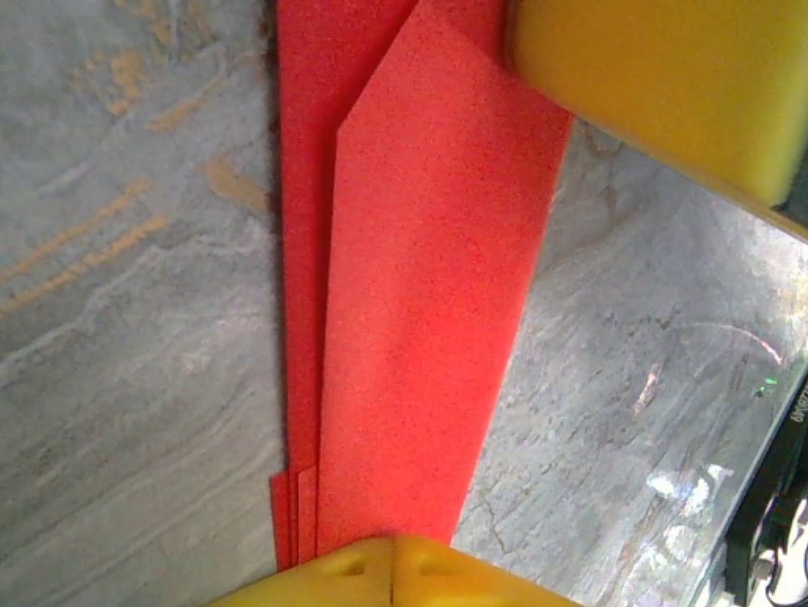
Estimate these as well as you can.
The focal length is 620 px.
you're the gripper. is the layered red paper at x=409, y=277 less than 1.9cm from your fingertips? (Y/N)
N

